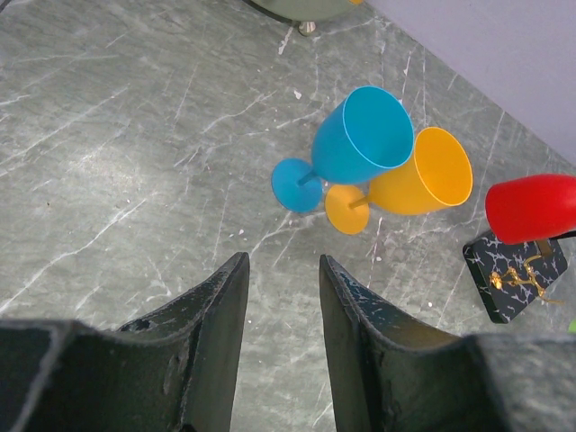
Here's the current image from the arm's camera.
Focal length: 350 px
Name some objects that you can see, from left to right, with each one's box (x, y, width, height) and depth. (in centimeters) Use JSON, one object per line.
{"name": "blue plastic goblet", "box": [272, 86, 142, 126], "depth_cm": 37.3}
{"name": "yellow plastic goblet", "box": [325, 127, 148, 108], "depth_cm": 39.5}
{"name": "black box", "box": [463, 230, 105, 93], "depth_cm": 57.8}
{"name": "red plastic object", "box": [485, 174, 91, 70], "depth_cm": 41.0}

